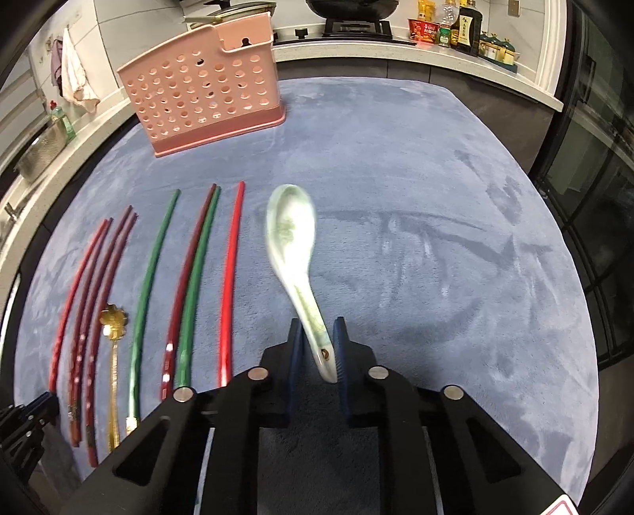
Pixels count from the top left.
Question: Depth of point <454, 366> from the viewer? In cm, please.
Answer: I'd estimate 10.9 cm.

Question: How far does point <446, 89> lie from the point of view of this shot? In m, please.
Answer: About 0.327 m.

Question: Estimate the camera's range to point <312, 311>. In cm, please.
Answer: Close to 13.1 cm.

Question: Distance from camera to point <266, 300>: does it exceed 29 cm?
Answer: No.

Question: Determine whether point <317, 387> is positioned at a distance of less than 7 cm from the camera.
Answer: No.

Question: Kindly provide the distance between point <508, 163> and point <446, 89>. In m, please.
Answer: Estimated: 0.250 m.

